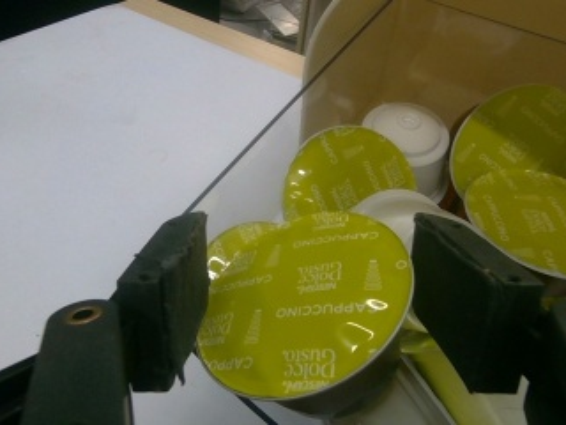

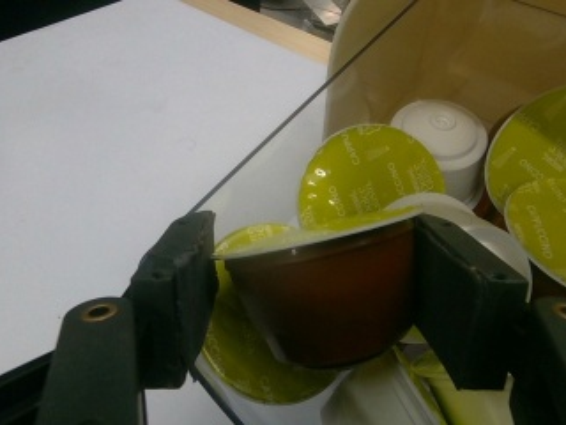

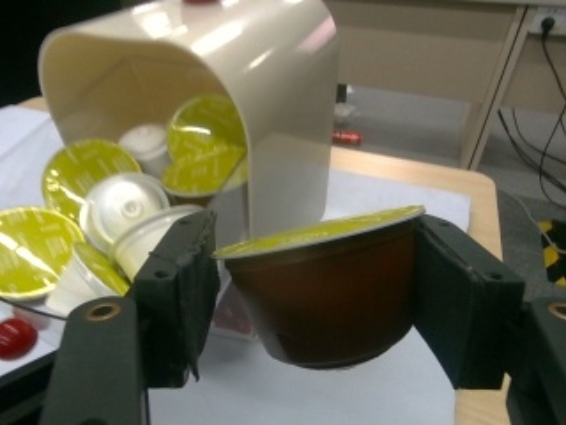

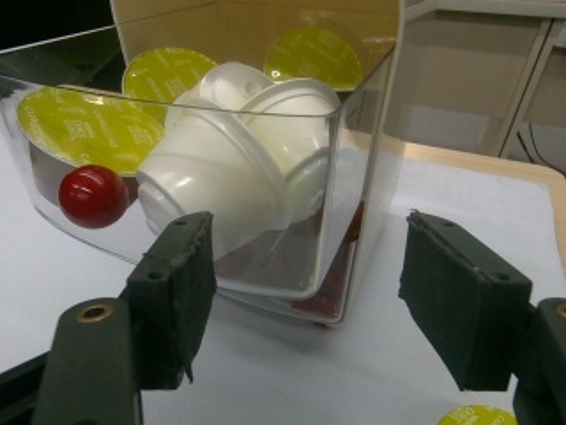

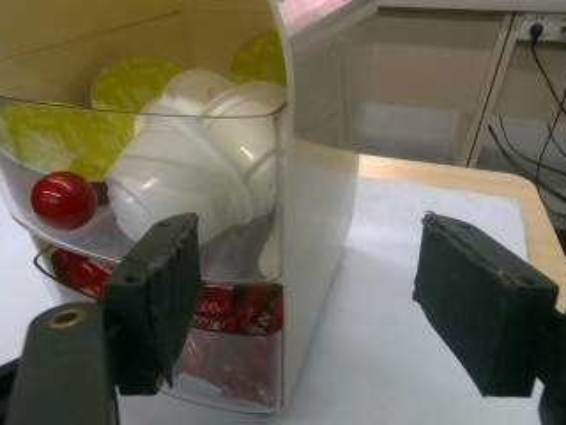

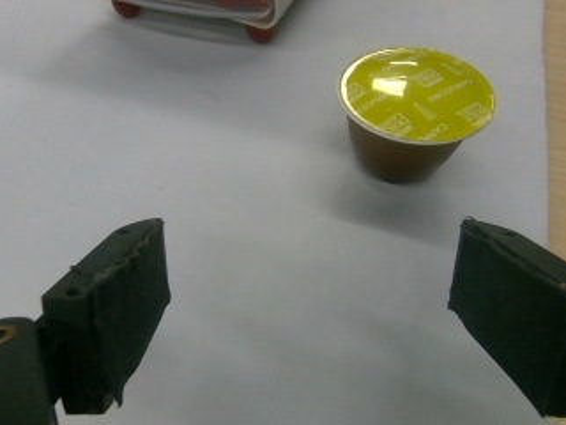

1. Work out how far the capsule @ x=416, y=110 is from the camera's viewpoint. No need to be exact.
about 0.13 meters
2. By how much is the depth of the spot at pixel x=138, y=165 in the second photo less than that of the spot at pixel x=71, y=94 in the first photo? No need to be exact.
0.07 meters
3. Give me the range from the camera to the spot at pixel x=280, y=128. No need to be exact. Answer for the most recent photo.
about 0.18 meters
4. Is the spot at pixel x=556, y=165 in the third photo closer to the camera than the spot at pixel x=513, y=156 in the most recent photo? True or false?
false
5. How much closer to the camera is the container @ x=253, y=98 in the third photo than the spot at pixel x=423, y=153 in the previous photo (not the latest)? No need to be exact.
1.77 meters
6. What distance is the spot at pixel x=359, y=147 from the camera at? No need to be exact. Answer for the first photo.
about 0.14 meters
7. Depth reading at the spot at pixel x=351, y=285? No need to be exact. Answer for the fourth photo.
about 0.20 meters
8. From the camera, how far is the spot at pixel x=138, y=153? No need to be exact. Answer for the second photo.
about 0.33 meters
